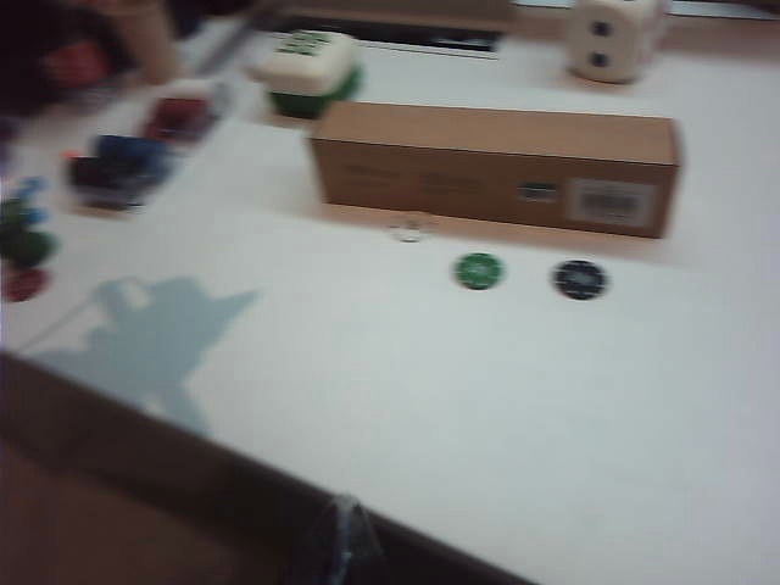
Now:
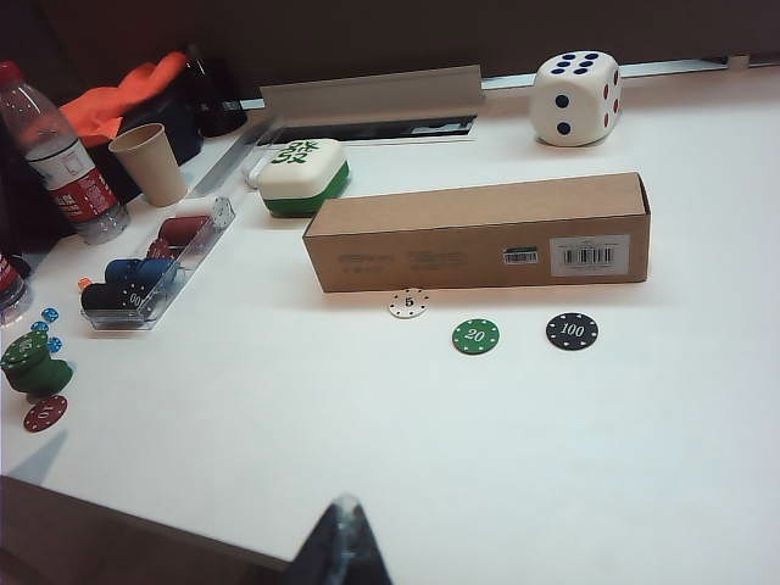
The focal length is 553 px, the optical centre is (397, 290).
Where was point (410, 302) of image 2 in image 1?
[414, 226]
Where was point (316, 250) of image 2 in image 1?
[319, 155]
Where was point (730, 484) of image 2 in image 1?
[715, 451]
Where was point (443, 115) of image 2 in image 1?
[469, 26]
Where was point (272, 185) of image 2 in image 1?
[276, 77]
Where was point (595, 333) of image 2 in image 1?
[604, 285]
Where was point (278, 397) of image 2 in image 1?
[266, 306]
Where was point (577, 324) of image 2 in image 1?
[586, 273]
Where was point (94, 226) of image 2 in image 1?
[82, 95]
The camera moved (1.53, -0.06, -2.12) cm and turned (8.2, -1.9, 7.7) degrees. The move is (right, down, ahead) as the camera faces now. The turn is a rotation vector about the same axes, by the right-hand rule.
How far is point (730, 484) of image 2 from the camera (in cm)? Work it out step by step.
Match in image 1: (715, 451)
Lens distortion: small
With the camera's turn undone = (715, 451) rotated by (-8.2, 1.9, -7.7) degrees = (782, 496)
Disparity in x = 782 - 730 = 52 px
Pixels from centre = 782 - 397 = 385 px
Depth = (focal length * move right - pixels from centre * move ahead) / disparity = (553 * 1.53 - 385 * (-2.12)) / 52 = (846.09 - (-816.2)) / 52 = 1662.29 / 52 = 32.0 cm
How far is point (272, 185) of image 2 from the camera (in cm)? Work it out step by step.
Match in image 1: (276, 77)
Lens distortion: small
With the camera's turn undone = (276, 77) rotated by (-8.2, 1.9, -7.7) degrees = (279, 180)
Disparity in x = 279 - 272 = 7 px, too small to triangulate
Estimated depth ≈ 64.6 cm
